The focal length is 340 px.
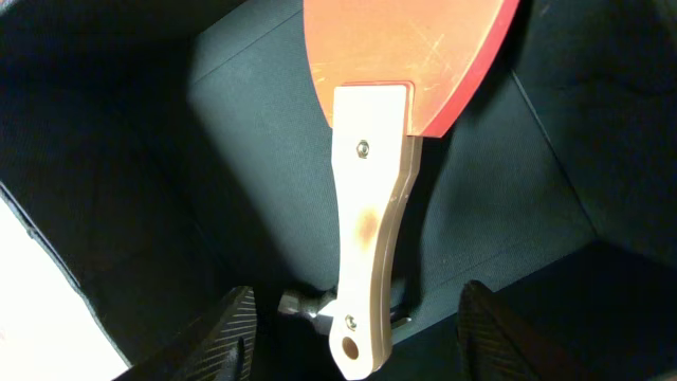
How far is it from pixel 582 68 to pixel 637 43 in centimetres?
2.3

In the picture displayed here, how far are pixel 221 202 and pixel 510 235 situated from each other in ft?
0.498

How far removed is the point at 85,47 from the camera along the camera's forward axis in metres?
0.126

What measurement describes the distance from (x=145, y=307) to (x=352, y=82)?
116mm

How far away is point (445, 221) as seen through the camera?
0.177 meters

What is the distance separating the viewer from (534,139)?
0.168 m

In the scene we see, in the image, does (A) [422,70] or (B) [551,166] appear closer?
(A) [422,70]

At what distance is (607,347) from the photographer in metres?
0.120

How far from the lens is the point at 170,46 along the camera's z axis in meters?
0.160

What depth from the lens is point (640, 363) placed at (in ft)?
0.358

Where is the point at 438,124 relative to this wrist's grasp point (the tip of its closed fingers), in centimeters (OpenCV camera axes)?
(3.6, -5.7, 2.3)

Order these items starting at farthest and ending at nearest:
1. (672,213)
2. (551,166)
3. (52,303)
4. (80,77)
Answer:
1. (52,303)
2. (551,166)
3. (80,77)
4. (672,213)

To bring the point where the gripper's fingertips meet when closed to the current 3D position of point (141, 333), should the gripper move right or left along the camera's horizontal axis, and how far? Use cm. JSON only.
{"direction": "left", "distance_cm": 6.9}

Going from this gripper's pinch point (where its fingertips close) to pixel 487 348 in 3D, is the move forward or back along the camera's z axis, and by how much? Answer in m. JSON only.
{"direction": "back", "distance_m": 0.031}

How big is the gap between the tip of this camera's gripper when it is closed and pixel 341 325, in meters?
0.065

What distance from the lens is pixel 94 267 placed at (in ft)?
0.390

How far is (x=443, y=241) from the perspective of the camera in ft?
0.587

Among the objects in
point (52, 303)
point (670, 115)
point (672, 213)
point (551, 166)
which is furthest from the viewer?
point (52, 303)

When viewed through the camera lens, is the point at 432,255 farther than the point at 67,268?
Yes

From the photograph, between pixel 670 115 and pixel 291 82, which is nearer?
pixel 670 115

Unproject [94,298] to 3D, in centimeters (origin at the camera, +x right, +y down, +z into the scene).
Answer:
(-8.0, 3.7, 11.3)

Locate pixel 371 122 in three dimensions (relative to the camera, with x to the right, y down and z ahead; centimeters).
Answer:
(1.3, -2.4, 12.6)

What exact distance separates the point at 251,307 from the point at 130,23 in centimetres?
11.6

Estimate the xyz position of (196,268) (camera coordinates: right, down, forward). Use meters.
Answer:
(-0.068, 0.039, 0.168)

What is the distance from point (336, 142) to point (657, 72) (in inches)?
3.93

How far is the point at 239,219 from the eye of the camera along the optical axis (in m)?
0.183

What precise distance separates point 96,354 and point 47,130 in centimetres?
14.6
